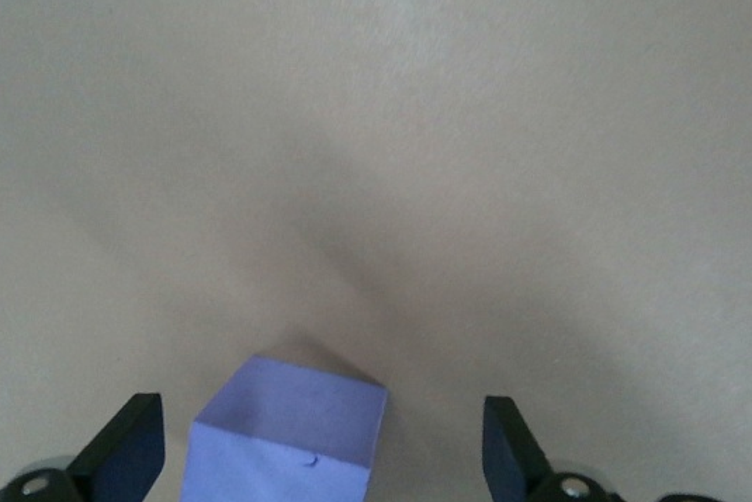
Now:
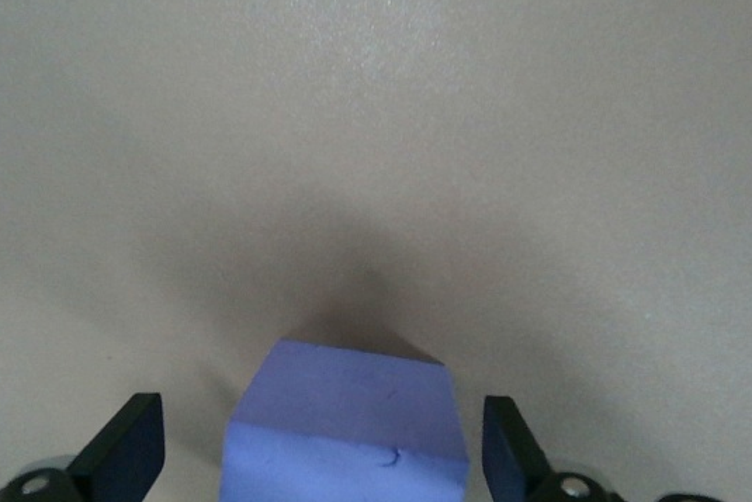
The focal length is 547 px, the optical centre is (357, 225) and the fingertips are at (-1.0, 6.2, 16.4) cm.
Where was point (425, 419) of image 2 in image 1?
[348, 430]
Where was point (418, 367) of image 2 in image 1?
[359, 388]
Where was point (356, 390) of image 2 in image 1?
[301, 403]
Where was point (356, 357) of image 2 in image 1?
[311, 376]
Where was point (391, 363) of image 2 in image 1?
[339, 383]
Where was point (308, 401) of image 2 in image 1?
[259, 409]
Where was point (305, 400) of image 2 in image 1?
[257, 408]
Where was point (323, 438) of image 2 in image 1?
[262, 440]
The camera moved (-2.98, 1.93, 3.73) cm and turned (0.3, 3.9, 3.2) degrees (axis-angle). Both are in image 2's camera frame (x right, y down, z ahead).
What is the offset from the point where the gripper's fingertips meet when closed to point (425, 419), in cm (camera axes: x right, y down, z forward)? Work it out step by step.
Match in image 1: (348, 430)
Lens distortion: small
Corrected for the turn = (348, 430) rotated by (-0.3, -3.9, -3.2) degrees = (322, 435)
Parallax in x = 322 - 425 = -103 px
Pixels from centre = 322 - 357 = -35 px
Depth = (focal length * move right - pixels from centre * move ahead) / parallax = (547 * (-2.98) - (-35) * 3.73) / (-103) = (-1630.06 - (-130.55)) / (-103) = -1499.51 / (-103) = 14.6 cm
Right of the camera = (x - centre x) * depth / focal length = (425 - 357) * 14.6 / 547 = 1.8 cm
Down from the camera = (y - centre y) * depth / focal length = (419 - 225) * 14.6 / 547 = 5.2 cm
Offset = (right, down, depth) - fingertips = (1.8, 5.2, 14.6) - (-1.0, 6.2, 16.4) = (2.8, -1.0, -1.8) cm
Between the fingers? maybe
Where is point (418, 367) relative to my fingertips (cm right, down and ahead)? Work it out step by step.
Match in image 1: (359, 388)
Lens distortion: small
Corrected for the turn = (359, 388) rotated by (-0.3, -3.9, -3.2) degrees = (331, 392)
Parallax in x = 331 - 418 = -87 px
Pixels from centre = 331 - 357 = -26 px
Depth = (focal length * move right - pixels from centre * move ahead) / parallax = (547 * (-2.98) - (-26) * 3.73) / (-87) = (-1630.06 - (-96.98)) / (-87) = -1533.08 / (-87) = 17.6 cm
Right of the camera = (x - centre x) * depth / focal length = (418 - 357) * 17.6 / 547 = 2.0 cm
Down from the camera = (y - centre y) * depth / focal length = (367 - 225) * 17.6 / 547 = 4.6 cm
Offset = (right, down, depth) - fingertips = (2.0, 4.6, 17.6) - (-1.0, 6.2, 16.4) = (3.0, -1.6, 1.2) cm
Between the fingers? maybe
